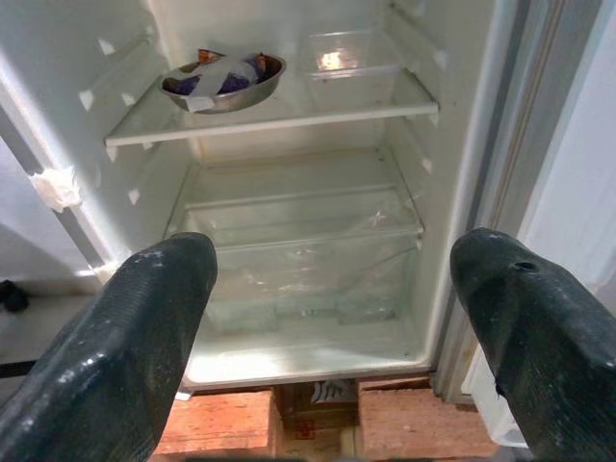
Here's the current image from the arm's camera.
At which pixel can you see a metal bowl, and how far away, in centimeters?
(223,80), 49 cm
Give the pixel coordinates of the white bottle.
I don't see any white bottle in this image.
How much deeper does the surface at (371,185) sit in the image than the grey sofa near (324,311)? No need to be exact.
This image doesn't seem to have a grey sofa in it.
